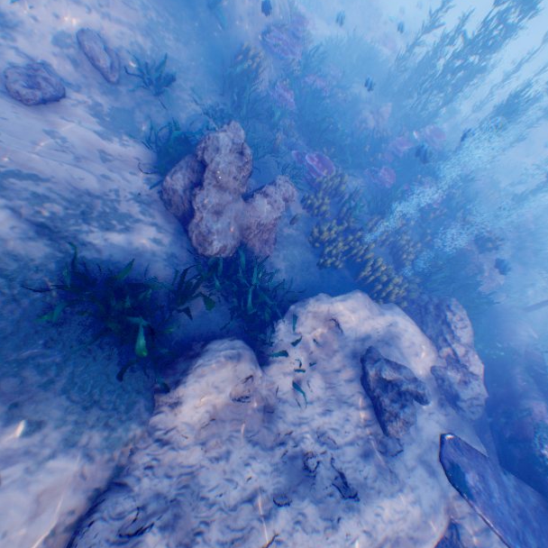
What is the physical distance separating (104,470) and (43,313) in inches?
86.3

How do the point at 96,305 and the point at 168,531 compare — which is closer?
the point at 168,531

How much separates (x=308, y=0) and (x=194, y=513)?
28529 millimetres

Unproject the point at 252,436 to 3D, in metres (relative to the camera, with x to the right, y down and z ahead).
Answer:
(-0.35, 2.68, 4.72)

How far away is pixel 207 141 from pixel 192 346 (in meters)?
3.91

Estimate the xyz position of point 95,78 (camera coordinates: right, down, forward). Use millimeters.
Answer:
(-4611, -5021, 7450)

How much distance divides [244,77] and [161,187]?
19.0 ft

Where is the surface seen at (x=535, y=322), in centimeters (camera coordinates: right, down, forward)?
(1162, 215, 1283)

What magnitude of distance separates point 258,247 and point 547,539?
7234mm

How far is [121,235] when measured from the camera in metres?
5.37

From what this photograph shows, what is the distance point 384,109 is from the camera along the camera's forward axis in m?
14.2

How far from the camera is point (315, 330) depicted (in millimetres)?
6506

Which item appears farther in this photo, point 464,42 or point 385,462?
point 464,42

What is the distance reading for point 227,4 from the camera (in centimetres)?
1015

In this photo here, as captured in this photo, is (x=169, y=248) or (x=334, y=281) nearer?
(x=169, y=248)

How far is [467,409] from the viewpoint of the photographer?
7.22 meters

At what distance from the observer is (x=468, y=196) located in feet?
48.3

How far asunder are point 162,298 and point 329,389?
382cm

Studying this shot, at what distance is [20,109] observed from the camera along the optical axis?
580 cm

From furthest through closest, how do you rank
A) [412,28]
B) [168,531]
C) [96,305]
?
[412,28] → [96,305] → [168,531]

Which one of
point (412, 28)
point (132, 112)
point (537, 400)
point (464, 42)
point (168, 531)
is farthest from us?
point (412, 28)

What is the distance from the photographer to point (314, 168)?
32.6 feet

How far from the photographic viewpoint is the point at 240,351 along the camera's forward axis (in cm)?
498
